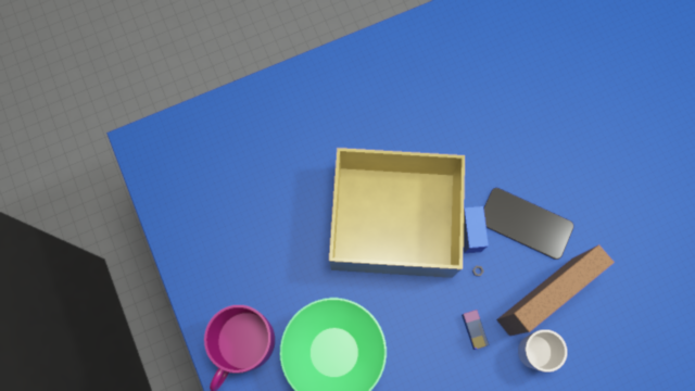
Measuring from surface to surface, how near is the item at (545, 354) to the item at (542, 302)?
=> ~1.2 cm
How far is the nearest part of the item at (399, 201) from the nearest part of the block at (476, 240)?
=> ~0.8 cm
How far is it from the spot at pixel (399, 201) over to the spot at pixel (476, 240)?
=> ~14.9 cm
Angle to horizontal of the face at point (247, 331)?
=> ~0°
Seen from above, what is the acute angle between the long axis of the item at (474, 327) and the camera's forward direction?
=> ~16°
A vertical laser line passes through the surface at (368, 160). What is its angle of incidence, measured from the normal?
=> ~90°
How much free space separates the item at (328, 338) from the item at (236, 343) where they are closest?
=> ~1.4 cm
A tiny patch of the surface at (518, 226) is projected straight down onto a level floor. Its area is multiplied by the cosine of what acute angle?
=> ~0°
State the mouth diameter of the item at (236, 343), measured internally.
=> ~9.1 cm
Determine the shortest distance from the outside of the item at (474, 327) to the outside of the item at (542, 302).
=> ~2.7 cm
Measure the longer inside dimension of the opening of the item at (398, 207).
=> ~18.9 cm
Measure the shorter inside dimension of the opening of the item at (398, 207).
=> ~16.8 cm
